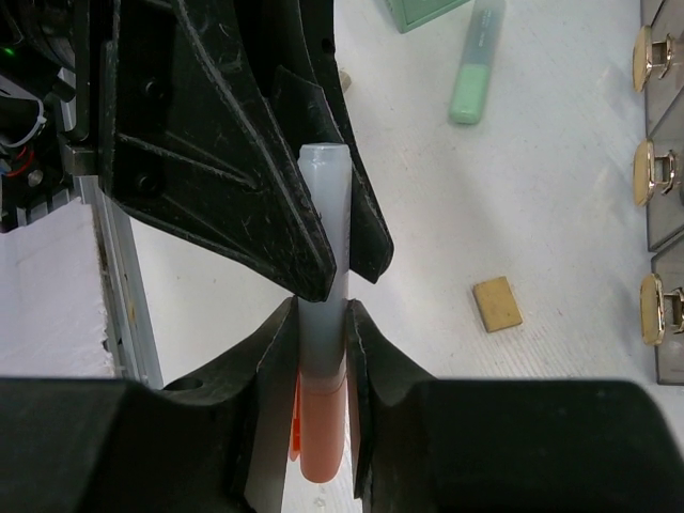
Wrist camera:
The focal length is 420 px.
Compared with the spot now at the image centre, does the tan eraser @ 499,312 slip out of the picture earlier or later when the camera turns right?

later

The green pen @ 466,107 sits toward which compass direction, west or east, if this photo was taken with the camera level and looking south?

west

Going to the green pen @ 466,107 and then back again, does the gripper move rightward first, in the camera's view?

yes

